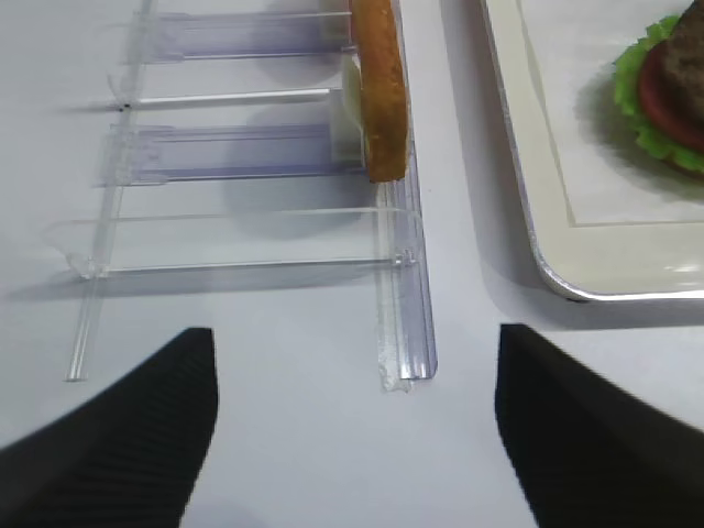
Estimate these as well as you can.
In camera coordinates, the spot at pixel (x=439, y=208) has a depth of 27.9 cm.
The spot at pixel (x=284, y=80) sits 31.1 cm from the camera.
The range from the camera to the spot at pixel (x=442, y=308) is 25.9 cm.
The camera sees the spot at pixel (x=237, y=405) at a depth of 24.4 cm.
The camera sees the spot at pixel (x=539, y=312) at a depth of 25.9 cm.
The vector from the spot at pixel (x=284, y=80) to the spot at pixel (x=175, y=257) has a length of 12.0 cm.
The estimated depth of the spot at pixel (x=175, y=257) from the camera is 26.8 cm.
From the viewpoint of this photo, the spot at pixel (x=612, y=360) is 24.8 cm away.
